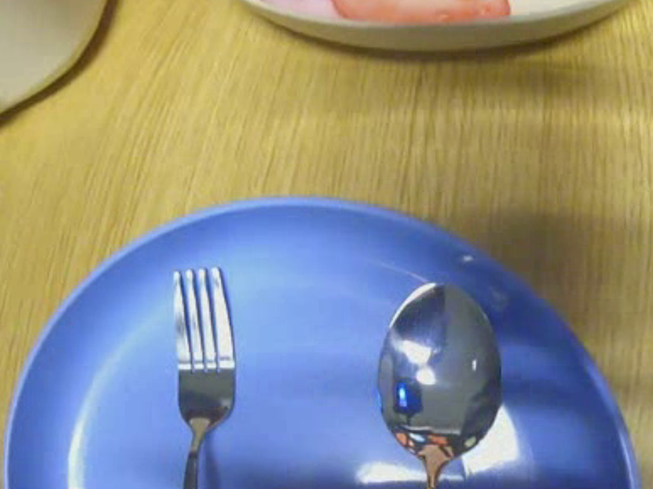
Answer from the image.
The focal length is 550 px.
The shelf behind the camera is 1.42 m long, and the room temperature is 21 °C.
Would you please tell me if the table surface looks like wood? Yes, the table surface has a wood-grain look.
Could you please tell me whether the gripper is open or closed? Can't tell; no gripper is visible
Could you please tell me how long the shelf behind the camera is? 1.42 m
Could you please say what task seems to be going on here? It may be setting or clearing a table, though no action is clearly visible.
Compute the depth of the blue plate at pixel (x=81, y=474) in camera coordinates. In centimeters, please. approximately 17.6 centimetres
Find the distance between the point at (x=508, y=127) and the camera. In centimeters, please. approximately 19.2 centimetres
